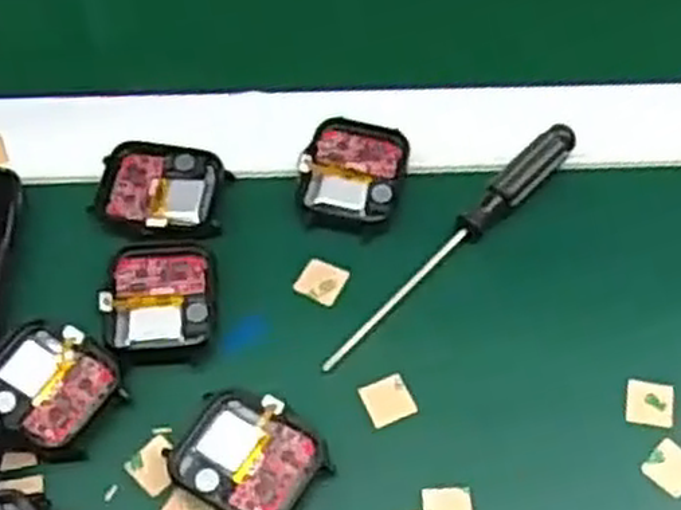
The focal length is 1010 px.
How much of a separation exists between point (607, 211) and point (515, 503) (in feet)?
0.39

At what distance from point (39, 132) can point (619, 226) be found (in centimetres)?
22.5

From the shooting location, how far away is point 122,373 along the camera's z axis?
334 mm

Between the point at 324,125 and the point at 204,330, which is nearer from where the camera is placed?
the point at 204,330

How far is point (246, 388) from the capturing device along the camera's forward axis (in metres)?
0.33

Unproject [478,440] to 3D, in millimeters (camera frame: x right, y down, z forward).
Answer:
(46, 61, 329)

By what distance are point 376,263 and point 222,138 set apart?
0.08 metres

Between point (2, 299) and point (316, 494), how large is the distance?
12.7cm

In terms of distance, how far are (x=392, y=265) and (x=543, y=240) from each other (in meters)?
0.06

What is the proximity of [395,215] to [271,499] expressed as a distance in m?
0.12

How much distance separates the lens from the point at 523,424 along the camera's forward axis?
0.33 m

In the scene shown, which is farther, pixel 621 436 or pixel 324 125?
pixel 324 125

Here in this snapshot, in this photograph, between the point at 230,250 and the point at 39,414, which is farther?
the point at 230,250

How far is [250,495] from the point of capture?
0.31m

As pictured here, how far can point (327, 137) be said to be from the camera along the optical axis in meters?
0.38

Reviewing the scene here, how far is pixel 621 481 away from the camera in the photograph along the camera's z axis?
0.32 m

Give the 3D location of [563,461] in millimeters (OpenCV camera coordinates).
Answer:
(73, 67, 325)

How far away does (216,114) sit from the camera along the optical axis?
0.39 m

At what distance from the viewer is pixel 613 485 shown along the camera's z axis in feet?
1.05

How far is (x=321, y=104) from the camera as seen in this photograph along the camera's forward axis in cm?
39.9

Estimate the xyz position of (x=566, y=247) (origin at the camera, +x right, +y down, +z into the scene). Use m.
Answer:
(0.083, -0.003, 0.367)
